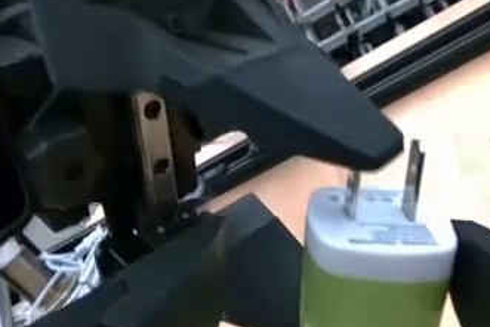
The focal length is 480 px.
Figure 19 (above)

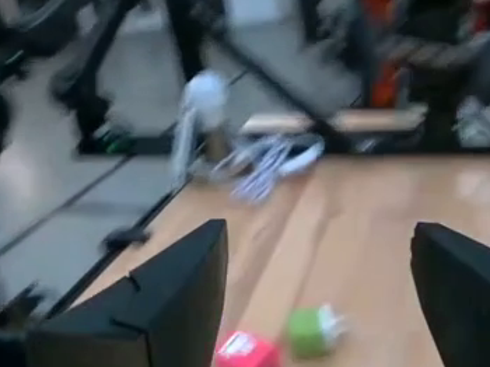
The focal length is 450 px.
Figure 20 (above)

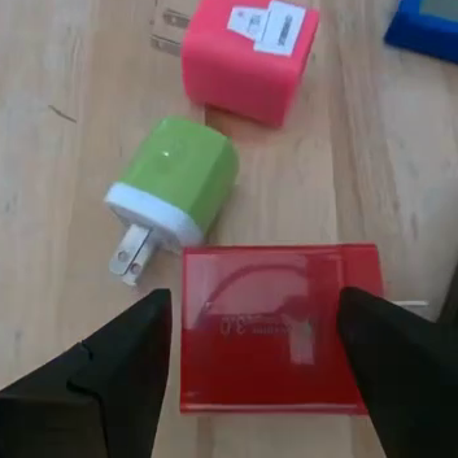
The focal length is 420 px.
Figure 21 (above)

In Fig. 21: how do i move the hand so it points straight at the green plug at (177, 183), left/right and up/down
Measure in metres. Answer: 0.022 to the left / 0.025 up
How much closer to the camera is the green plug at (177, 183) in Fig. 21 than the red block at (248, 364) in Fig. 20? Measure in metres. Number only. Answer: 0.195
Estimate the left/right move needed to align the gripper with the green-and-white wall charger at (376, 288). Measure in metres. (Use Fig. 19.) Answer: 0.007 to the right
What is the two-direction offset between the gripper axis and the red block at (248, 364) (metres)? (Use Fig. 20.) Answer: 0.029 to the left / 0.194 down
